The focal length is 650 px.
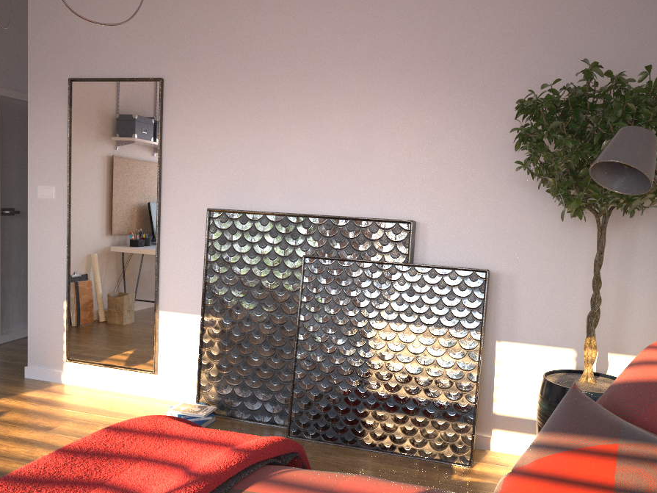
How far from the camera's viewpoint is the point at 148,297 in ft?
13.6

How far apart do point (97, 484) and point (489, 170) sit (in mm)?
2534

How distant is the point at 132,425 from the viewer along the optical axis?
1.96 meters

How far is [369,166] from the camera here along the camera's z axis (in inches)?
145

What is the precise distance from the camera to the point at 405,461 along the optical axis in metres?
3.34

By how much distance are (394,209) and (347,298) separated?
57 centimetres

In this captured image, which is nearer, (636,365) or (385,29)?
(636,365)

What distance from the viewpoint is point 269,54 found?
3.83 metres

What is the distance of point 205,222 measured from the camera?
4021mm

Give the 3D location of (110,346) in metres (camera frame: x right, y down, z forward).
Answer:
(-1.43, 0.65, 4.27)

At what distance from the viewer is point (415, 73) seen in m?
3.57

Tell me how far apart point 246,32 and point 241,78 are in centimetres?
27

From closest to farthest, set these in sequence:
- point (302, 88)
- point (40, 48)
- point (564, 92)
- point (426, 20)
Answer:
1. point (564, 92)
2. point (426, 20)
3. point (302, 88)
4. point (40, 48)

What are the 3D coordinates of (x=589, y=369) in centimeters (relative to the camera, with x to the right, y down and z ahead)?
(122, 58, 300)

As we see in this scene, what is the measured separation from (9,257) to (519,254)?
4183 mm

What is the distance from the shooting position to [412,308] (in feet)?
11.3

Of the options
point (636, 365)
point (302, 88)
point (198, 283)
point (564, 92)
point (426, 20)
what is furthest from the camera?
point (198, 283)

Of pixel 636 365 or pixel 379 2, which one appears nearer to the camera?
pixel 636 365

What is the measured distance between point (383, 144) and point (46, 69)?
2.32 meters

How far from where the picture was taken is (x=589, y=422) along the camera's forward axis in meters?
1.45

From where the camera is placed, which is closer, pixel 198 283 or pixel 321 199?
pixel 321 199

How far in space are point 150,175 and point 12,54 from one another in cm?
236

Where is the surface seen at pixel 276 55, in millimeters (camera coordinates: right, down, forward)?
(-301, -1104, 3814)
